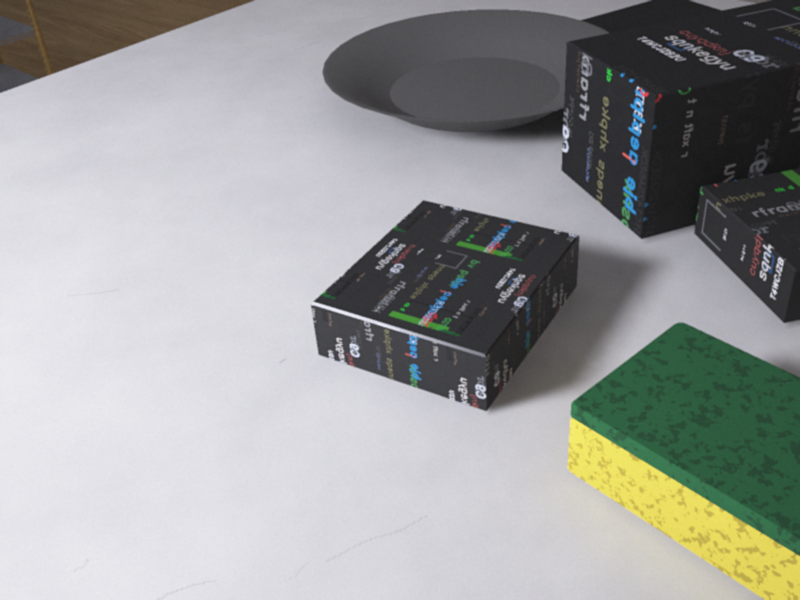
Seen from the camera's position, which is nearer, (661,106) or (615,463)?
(615,463)

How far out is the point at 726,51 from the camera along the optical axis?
412 millimetres

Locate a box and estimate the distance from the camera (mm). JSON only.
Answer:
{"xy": [448, 301], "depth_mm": 343}

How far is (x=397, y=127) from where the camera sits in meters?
0.542

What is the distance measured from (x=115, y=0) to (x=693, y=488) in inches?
125.97

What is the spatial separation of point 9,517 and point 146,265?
157 millimetres

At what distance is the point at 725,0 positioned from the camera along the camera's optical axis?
2.269ft

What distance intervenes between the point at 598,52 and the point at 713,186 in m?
0.084

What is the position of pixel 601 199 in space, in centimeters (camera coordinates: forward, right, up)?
(44.5, 10.1, 5.0)

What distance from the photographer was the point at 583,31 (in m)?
0.594

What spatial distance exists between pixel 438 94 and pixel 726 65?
0.210 m

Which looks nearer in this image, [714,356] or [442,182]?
[714,356]

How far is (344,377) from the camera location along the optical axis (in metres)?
0.353

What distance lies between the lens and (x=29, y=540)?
29.6 cm

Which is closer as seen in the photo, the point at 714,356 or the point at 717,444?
the point at 717,444

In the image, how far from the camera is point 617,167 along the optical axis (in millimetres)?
422

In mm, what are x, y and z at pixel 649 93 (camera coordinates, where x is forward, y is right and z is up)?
(381, 107, 89)

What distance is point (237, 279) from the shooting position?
417 mm
